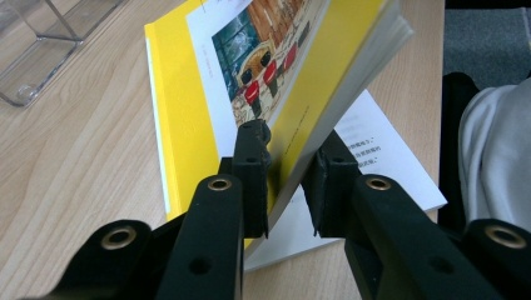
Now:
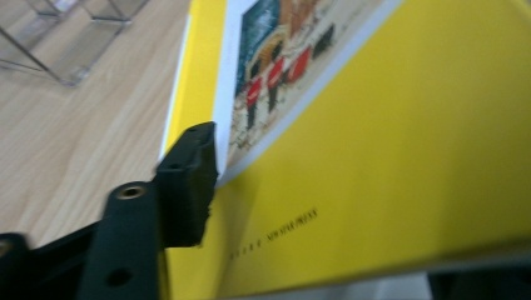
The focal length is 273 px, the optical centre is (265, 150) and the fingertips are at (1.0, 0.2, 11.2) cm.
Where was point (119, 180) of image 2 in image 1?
[91, 198]
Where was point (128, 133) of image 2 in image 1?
[95, 151]
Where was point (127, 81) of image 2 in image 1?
[87, 101]
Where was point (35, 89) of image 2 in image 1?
out of view
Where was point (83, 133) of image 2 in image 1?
[41, 154]
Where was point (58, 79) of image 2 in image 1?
[3, 98]
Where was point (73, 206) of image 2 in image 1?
[39, 229]
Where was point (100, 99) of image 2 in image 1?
[57, 119]
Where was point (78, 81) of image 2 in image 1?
[27, 101]
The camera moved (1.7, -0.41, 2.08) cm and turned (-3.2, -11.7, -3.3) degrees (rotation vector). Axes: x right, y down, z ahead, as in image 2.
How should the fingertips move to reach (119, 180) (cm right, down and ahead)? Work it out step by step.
Match in image 1: (91, 198)
Lens distortion: small
Corrected for the turn = (91, 198) rotated by (3.2, 11.7, 3.3) degrees = (160, 171)
Parallax in x = 160 - 119 = 41 px
Pixels from centre = 160 - 265 = -105 px
Depth = (focal length × move right - pixels from centre × move ahead) / parallax = (273 × 1.7 - (-105) × 2.08) / 41 = (464.1 - (-218.4)) / 41 = 682.5 / 41 = 16.6 cm
Right of the camera = (x - centre x) × depth / focal length = (119 - 265) × 16.6 / 273 = -8.9 cm
Down from the camera = (y - centre y) × depth / focal length = (180 - 150) × 16.6 / 273 = 1.8 cm
Offset = (right, down, depth) - fingertips = (-8.9, 1.8, 16.6) - (1.0, 0.2, 11.2) = (-9.9, 1.6, 5.4) cm
Would closing now pinch that exact spot? no
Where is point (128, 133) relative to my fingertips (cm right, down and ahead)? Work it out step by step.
Match in image 1: (95, 151)
Lens distortion: small
Corrected for the turn = (95, 151) rotated by (3.2, 11.7, 3.3) degrees = (165, 129)
Parallax in x = 165 - 128 = 37 px
Pixels from centre = 165 - 265 = -100 px
Depth = (focal length × move right - pixels from centre × move ahead) / parallax = (273 × 1.7 - (-100) × 2.08) / 37 = (464.1 - (-208)) / 37 = 672.1 / 37 = 18.2 cm
Right of the camera = (x - centre x) × depth / focal length = (128 - 265) × 18.2 / 273 = -9.1 cm
Down from the camera = (y - centre y) × depth / focal length = (133 - 150) × 18.2 / 273 = -1.1 cm
Offset = (right, down, depth) - fingertips = (-9.1, -1.1, 18.2) - (1.0, 0.2, 11.2) = (-10.1, -1.3, 7.0) cm
Would closing now pinch that exact spot? no
